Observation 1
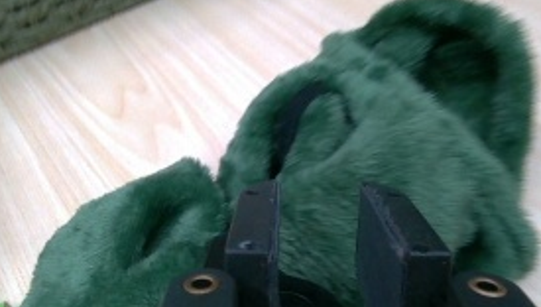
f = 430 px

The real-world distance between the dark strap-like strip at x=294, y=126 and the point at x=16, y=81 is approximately 19.9 centimetres.
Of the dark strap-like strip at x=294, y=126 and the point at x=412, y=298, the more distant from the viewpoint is the dark strap-like strip at x=294, y=126.
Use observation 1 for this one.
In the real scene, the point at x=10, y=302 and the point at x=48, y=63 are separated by 15.8 centimetres, point to point.
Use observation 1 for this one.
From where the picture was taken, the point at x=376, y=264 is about 8.3 centimetres away.
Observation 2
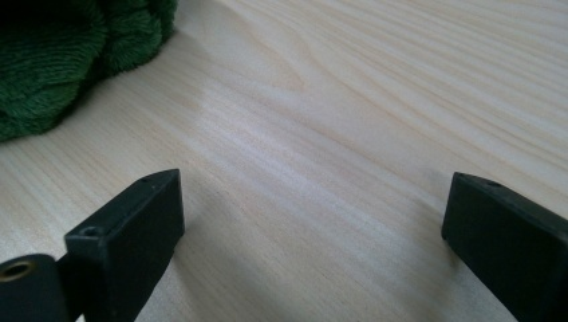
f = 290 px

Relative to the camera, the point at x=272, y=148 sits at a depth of 11.4 centimetres.
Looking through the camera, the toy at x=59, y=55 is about 10.4 centimetres away.
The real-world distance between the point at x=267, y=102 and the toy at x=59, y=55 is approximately 7.8 centimetres.
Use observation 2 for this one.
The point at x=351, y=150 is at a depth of 11.3 centimetres.
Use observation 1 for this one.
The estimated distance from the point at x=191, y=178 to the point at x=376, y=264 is 8.6 centimetres.
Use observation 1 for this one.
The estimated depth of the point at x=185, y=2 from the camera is 31.0 centimetres.
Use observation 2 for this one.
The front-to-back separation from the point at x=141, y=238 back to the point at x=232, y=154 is 5.0 centimetres.
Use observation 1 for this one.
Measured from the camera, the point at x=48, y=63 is 27.7 centimetres away.
